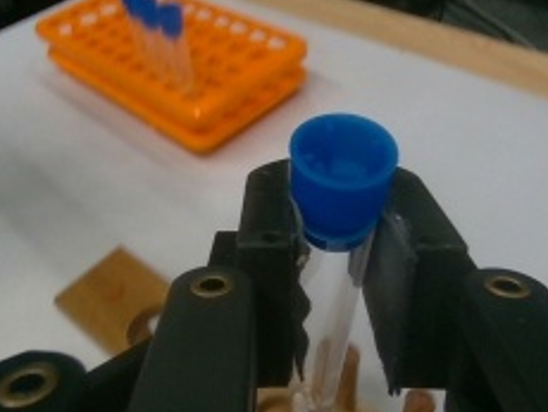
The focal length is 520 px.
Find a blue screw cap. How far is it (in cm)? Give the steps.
Pixel: (344, 148)
Edge pixels: (344, 115), (344, 248)
Size in pixels = 248 - 115 = 133 px
True size ≈ 2.2 cm
Distance from the camera = focal length × true size / size in pixels = 520 × 2.2 / 133 = 8.6 cm
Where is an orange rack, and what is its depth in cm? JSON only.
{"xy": [246, 53], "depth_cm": 40.3}
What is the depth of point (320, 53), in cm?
48.1
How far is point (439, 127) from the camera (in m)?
0.39
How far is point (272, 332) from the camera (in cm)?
8.0
